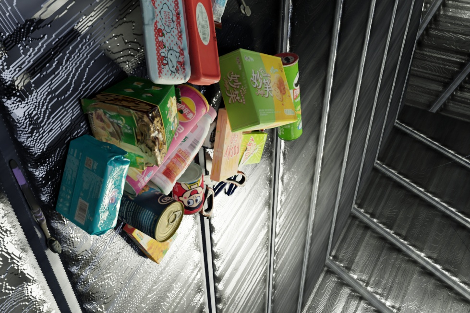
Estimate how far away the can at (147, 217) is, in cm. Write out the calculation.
Opposite edges: (122, 195), (179, 226)
Real span across the view ~ 11.0 cm
Span in pixels = sqrt((179 - 122)**2 + (226 - 195)**2) = 65 px
Focal length ~ 440 px
Distance = focal length * real span / span in pixels = 440 * 11.0 / 65 = 74.5 cm
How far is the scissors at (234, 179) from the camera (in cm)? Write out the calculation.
Opposite edges: (256, 145), (214, 196)
Real span across the view ~ 16.5 cm
Span in pixels = sqrt((256 - 214)**2 + (196 - 145)**2) = 66 px
Distance = focal length * real span / span in pixels = 440 * 16.5 / 66 = 110.0 cm
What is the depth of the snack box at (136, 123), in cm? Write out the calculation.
Opposite edges: (83, 112), (178, 112)
Real span across the view ~ 14.6 cm
Span in pixels = 178 - 83 = 95 px
Distance = focal length * real span / span in pixels = 440 * 14.6 / 95 = 67.6 cm
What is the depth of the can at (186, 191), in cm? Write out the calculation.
Opposite edges: (191, 163), (190, 214)
Real span across the view ~ 10.6 cm
Span in pixels = sqrt((191 - 190)**2 + (214 - 163)**2) = 51 px
Distance = focal length * real span / span in pixels = 440 * 10.6 / 51 = 91.5 cm
